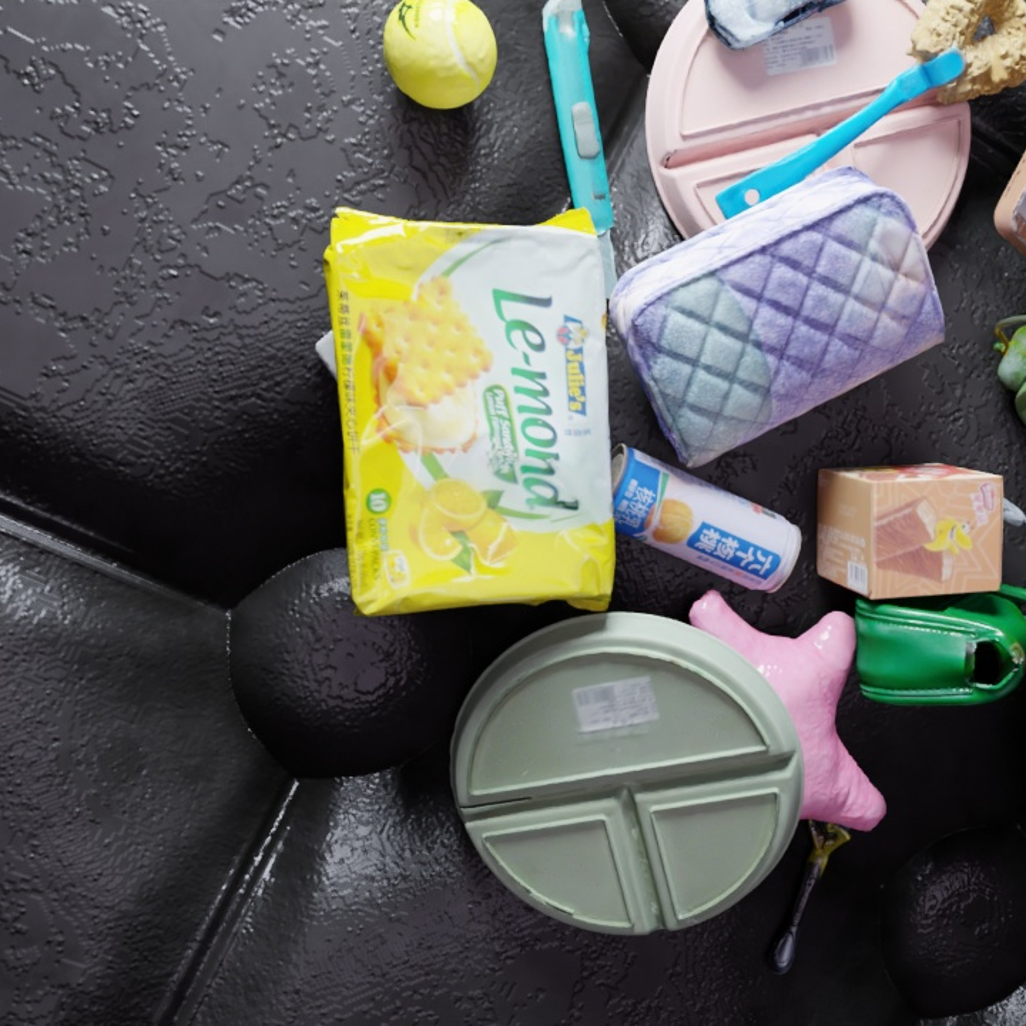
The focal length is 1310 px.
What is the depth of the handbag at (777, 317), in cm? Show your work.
Edges: (641, 380), (921, 238)
Actual span across the line of sight ≈ 19.6 cm
Apparent span = √((921 - 641)² + (380 - 238)²) = 314 px
Distance = focal length · actual span / apparent span = 1310 · 19.6 / 314 = 81.8 cm
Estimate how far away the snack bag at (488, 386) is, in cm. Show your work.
Edges: (471, 224), (471, 607)
Actual span across the line of sight ≈ 22.7 cm
Apparent span = 607 - 224 = 383 px
Distance = focal length · actual span / apparent span = 1310 · 22.7 / 383 = 77.6 cm
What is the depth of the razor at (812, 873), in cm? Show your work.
Edges: (836, 824), (770, 969)
Actual span across the line of sight ≈ 11.3 cm
Apparent span = √((836 - 770)² + (969 - 824)²) = 159 px
Distance = focal length · actual span / apparent span = 1310 · 11.3 / 159 = 93.1 cm
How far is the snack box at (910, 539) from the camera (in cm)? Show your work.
Edges: (817, 528), (1004, 528)
Actual span across the line of sight ≈ 12.5 cm
Apparent span = 1004 - 817 = 187 px
Distance = focal length · actual span / apparent span = 1310 · 12.5 / 187 = 87.6 cm
